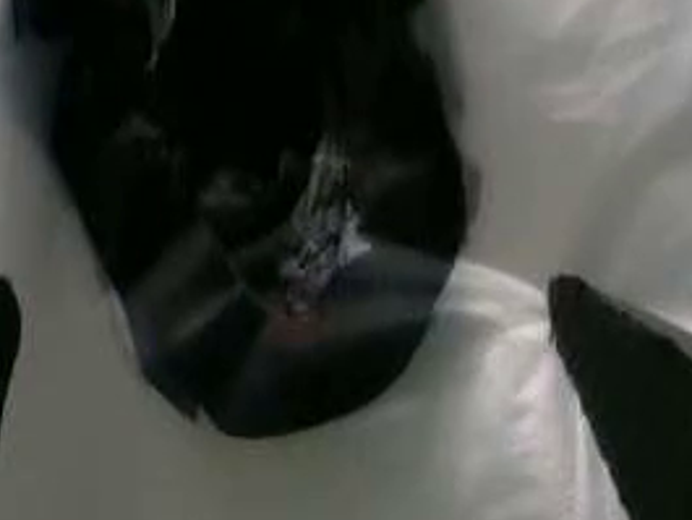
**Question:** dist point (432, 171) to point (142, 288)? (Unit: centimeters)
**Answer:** 5.1 cm

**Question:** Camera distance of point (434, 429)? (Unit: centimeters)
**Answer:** 13.8 cm

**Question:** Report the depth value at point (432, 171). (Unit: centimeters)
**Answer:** 14.0 cm

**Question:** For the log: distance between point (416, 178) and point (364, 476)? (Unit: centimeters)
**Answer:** 3.7 cm

